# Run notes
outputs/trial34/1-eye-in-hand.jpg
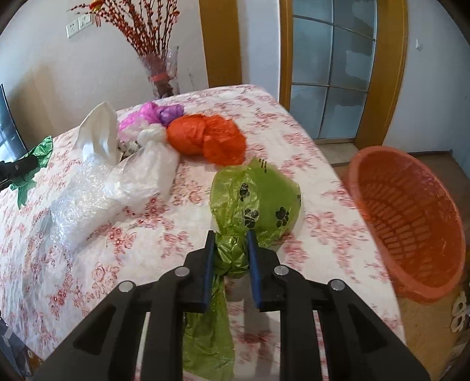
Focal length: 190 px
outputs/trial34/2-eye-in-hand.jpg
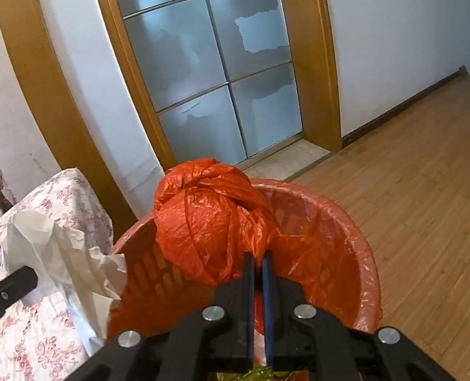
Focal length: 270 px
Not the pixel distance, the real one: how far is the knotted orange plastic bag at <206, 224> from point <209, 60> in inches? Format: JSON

{"estimate_in": 52.7}

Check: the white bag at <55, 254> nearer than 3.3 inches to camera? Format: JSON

{"estimate": false}

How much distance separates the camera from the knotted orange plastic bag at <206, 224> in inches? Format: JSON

{"estimate_in": 4.9}

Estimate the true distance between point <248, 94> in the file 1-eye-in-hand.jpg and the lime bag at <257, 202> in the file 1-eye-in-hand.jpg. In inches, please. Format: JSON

{"estimate_in": 13.9}

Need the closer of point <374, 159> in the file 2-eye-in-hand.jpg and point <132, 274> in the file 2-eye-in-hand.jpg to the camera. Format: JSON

{"estimate": "point <132, 274> in the file 2-eye-in-hand.jpg"}

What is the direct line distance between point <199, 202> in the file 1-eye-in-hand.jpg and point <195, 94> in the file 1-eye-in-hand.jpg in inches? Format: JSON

{"estimate_in": 14.4}

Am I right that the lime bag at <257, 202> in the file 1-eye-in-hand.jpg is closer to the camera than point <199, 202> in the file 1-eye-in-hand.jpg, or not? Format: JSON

{"estimate": true}

